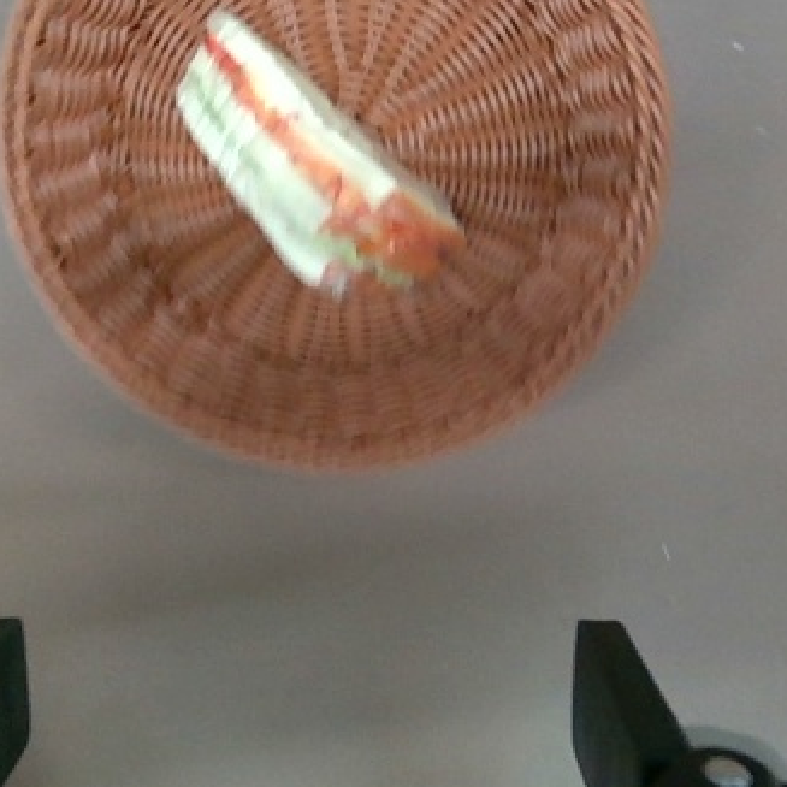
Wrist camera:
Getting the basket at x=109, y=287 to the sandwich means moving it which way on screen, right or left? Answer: Right
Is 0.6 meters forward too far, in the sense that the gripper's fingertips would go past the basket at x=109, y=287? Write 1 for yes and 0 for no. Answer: 1
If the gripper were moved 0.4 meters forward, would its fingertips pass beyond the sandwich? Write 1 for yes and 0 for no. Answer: 1
